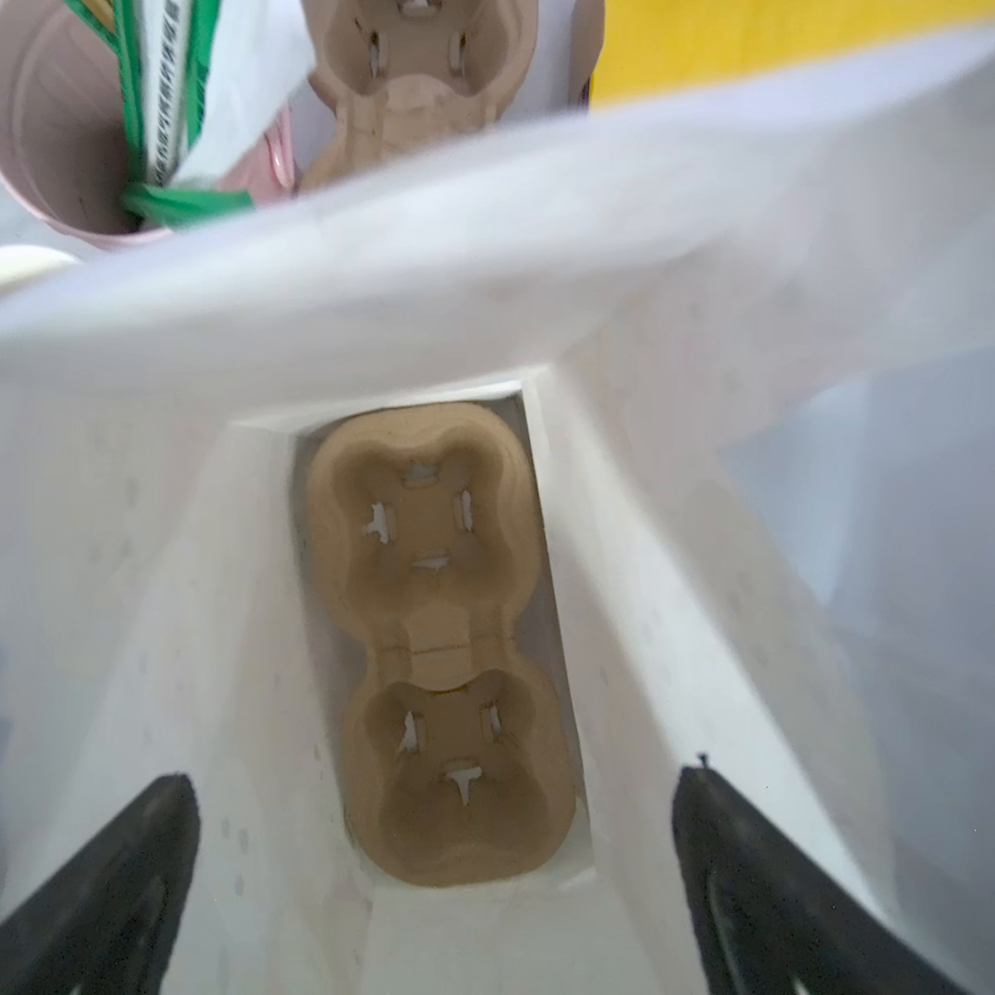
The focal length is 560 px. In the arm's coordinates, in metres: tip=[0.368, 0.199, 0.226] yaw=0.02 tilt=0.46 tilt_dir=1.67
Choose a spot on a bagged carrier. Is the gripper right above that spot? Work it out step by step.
Bagged carrier: pixel (440, 645)
Where the gripper would land: (438, 588)
Error right in the image ≈ 0.002 m
Error up in the image ≈ -0.024 m
Image right, in the arm's axes = (cos(yaw), sin(yaw)) = (cos(0.02), sin(0.02)) = (1.000, 0.020)
Image up, in the arm's axes = (-sin(yaw), cos(yaw)) = (-0.020, 1.000)
Move = error right * image right + error up * image up = 0.002 * (1.000, 0.020) + (-0.024) * (-0.020, 1.000) = (0.002, -0.024) m
New position = tip + move = (0.368, 0.199) + (0.002, -0.024) = (0.370, 0.175) m
Length of the move = sqrt(0.002^2 + (-0.024)^2) = 0.024 m
Lined up (within 0.02 m)? 0.024 >= 0.02, so no
